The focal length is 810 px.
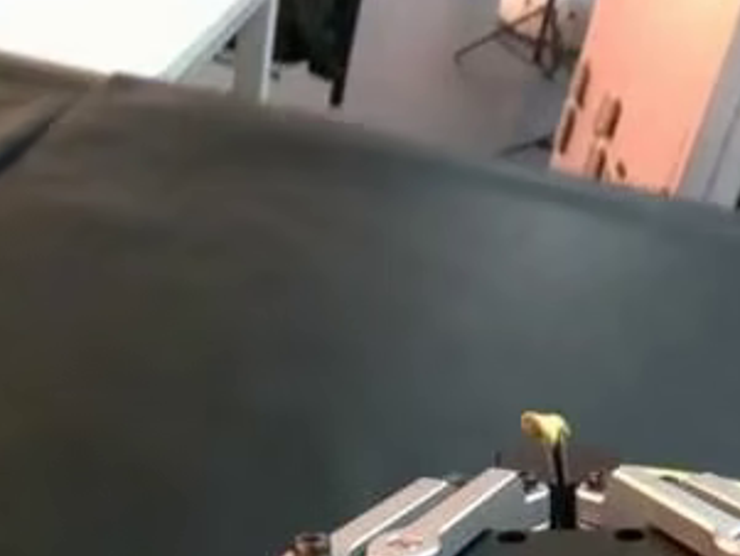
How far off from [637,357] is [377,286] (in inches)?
5.71

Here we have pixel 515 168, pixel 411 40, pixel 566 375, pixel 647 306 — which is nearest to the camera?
pixel 566 375

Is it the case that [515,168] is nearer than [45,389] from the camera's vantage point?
No

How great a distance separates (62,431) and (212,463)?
0.056 metres

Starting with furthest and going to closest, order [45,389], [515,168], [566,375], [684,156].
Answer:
[684,156], [515,168], [566,375], [45,389]

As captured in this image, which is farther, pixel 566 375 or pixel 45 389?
pixel 566 375

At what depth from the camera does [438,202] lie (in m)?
0.524

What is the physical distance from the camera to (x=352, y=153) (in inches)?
22.04

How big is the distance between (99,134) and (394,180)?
0.180 metres

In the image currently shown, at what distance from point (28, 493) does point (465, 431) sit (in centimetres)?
16.7

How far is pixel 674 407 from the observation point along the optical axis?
1.279 ft

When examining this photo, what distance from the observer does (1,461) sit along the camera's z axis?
0.314 metres

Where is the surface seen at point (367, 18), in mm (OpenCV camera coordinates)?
(-1, -1136, 3584)

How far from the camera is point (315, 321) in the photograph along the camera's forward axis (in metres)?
0.406

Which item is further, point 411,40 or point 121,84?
point 411,40

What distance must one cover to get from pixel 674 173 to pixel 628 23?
16.35 inches

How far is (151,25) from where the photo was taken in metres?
0.702

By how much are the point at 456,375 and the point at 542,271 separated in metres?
0.120

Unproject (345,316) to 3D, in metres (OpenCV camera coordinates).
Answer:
(-0.011, 0.019, 0.413)

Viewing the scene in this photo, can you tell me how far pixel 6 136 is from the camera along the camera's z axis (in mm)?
497

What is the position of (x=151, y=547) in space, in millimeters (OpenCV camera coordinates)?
(-72, 90, 291)

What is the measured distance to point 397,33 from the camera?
3463 mm

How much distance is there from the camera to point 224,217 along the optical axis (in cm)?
47.1
